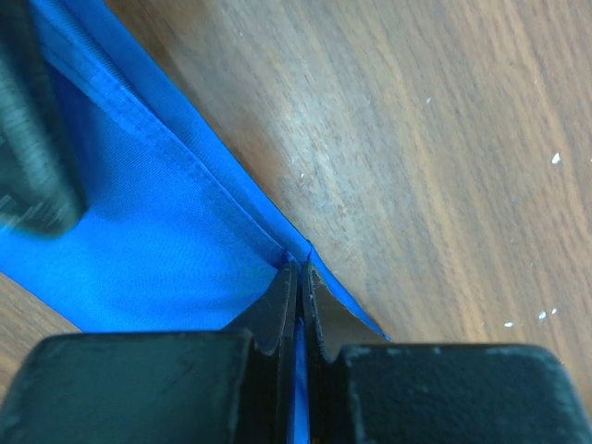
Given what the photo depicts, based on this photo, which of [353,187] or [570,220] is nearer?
[353,187]

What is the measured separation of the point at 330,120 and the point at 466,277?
0.327 feet

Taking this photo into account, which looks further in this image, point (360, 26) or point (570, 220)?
point (570, 220)

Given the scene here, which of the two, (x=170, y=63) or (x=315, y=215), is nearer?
(x=170, y=63)

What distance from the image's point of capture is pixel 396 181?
5.99 inches

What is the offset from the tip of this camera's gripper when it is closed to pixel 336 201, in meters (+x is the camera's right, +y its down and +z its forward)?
(0.015, -0.029, 0.001)

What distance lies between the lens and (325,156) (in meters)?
0.14

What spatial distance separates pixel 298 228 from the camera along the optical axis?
0.15m

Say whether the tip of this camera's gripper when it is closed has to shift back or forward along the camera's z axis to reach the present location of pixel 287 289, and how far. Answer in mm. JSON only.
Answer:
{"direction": "back", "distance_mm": 37}

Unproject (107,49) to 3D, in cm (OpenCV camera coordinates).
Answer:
(-6.3, -5.8, 11.6)

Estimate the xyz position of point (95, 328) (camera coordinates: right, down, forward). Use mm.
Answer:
(-85, 41, 147)

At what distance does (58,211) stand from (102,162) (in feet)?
0.13

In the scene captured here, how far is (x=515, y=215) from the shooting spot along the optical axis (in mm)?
167

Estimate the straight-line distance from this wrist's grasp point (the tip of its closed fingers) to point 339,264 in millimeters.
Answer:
20

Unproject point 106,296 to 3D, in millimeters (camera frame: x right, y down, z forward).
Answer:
(-78, 27, 142)

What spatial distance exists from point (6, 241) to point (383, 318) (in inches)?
6.13

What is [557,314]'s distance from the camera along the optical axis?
0.19 metres

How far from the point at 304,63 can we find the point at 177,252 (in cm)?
8.6

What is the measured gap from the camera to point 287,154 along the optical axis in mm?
141

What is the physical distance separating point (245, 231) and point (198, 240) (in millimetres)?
18

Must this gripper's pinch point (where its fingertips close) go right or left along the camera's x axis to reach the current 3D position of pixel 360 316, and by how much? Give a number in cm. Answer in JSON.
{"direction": "right", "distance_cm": 2.8}

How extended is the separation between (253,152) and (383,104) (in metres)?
0.05

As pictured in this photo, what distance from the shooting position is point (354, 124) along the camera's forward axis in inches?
5.58

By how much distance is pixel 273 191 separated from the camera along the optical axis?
0.14 m

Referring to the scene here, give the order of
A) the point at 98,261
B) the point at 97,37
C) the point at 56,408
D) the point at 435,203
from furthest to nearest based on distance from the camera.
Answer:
the point at 435,203 > the point at 98,261 > the point at 97,37 > the point at 56,408

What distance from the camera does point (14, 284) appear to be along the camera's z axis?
5.46 inches

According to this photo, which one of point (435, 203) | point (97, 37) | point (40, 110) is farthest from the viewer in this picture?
point (435, 203)
